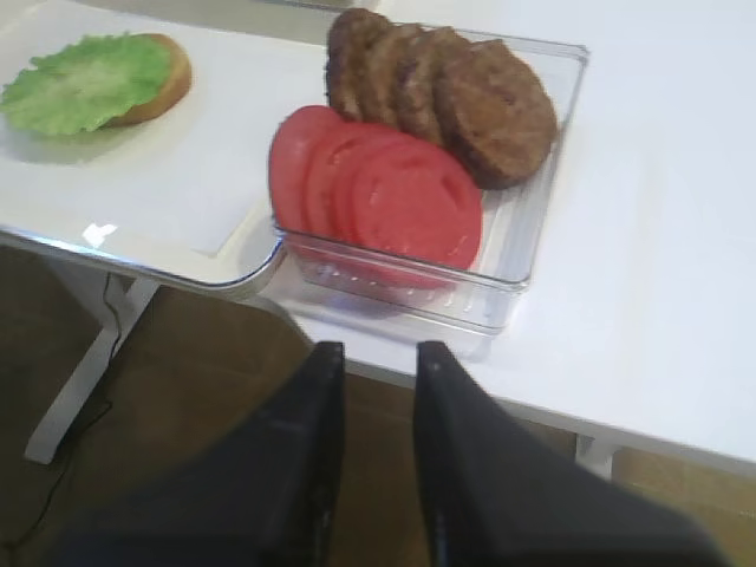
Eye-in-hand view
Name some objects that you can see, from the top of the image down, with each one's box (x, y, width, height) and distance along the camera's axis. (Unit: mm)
- white tray: [0, 0, 325, 288], 370 mm
- brown burger patty: [326, 8, 67, 112], 332 mm
- brown burger patty: [359, 24, 65, 104], 327 mm
- brown burger patty: [395, 27, 75, 118], 329 mm
- clear plastic tray: [276, 31, 312, 303], 304 mm
- green lettuce leaf: [0, 33, 171, 103], 413 mm
- bread bun: [106, 33, 87, 93], 419 mm
- brown burger patty: [435, 41, 123, 148], 341 mm
- red tomato slice: [268, 105, 75, 127], 295 mm
- red tomato slice: [304, 123, 100, 116], 303 mm
- red tomato slice: [351, 141, 131, 128], 306 mm

